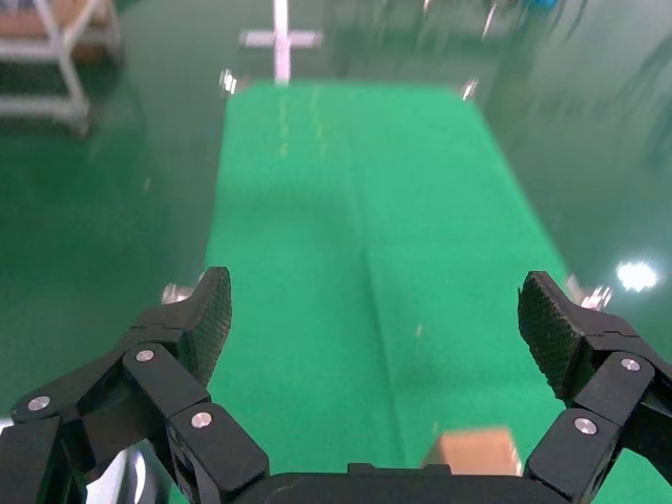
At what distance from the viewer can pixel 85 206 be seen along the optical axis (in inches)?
56.26

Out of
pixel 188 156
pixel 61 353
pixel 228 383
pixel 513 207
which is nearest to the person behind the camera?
pixel 228 383

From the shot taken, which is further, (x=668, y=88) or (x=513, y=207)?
(x=668, y=88)

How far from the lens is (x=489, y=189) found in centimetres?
82.9

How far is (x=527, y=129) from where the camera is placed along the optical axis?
186.3 centimetres

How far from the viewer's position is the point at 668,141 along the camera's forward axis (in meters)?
1.787

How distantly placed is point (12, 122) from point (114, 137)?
16.32 inches

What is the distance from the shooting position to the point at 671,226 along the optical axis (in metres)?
1.458

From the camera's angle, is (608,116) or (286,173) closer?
(286,173)

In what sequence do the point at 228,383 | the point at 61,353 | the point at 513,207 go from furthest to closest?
the point at 61,353 → the point at 513,207 → the point at 228,383

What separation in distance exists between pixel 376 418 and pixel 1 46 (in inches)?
61.92

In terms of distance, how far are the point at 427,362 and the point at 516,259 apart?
24.2 cm

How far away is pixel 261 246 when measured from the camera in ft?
2.449

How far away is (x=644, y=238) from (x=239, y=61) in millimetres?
1733

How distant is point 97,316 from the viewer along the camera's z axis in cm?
117.9

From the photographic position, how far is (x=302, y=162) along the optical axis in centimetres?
89.0

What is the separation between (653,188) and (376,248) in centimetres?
138.0

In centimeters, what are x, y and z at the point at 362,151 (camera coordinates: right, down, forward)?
(5.4, -19.9, 91.1)

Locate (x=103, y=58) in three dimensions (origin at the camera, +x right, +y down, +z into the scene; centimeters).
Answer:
(-102.3, -85.4, 204.3)

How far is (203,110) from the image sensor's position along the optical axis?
1.788 metres

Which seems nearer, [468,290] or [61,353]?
[468,290]

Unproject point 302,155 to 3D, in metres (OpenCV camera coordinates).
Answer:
(-0.064, -0.188, 0.903)

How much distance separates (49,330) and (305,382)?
2.876 ft
